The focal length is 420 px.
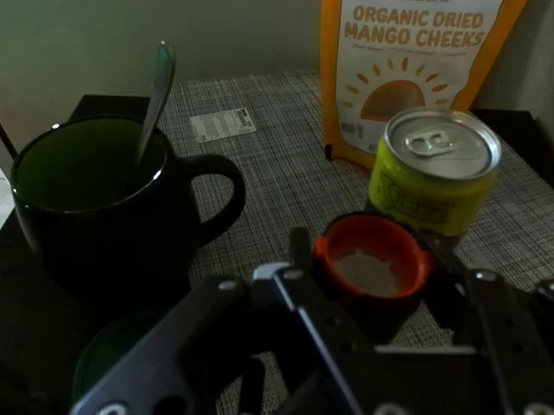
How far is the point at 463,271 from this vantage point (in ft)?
0.426

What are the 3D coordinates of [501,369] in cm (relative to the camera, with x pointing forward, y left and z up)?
(7.8, -4.2, -3.0)

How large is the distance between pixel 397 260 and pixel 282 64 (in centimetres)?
46.4

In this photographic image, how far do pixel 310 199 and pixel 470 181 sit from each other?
19.1cm

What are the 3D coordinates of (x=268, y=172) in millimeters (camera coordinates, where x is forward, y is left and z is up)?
(390, 8, 32)

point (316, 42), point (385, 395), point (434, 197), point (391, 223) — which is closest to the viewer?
point (385, 395)

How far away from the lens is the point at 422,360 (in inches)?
3.61

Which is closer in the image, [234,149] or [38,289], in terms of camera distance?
[38,289]

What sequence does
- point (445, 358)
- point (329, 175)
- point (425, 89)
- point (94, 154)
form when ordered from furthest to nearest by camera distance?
point (329, 175)
point (425, 89)
point (94, 154)
point (445, 358)

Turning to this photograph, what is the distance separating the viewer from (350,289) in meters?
0.134

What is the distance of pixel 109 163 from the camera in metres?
0.271

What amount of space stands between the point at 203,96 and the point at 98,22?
0.193 meters

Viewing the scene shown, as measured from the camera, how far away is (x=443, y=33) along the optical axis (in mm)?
313

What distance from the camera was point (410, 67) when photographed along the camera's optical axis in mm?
332

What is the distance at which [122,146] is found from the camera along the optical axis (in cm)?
26.9

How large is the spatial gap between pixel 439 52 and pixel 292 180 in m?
0.157

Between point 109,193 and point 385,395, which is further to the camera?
point 109,193

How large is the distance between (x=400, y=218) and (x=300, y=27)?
39.7 cm

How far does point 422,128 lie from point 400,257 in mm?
80

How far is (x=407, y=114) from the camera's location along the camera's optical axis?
0.210 m

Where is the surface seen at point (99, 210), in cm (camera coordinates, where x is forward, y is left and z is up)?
(21.9, 9.1, -0.2)

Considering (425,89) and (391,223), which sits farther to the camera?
(425,89)

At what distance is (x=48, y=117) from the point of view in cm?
66.3
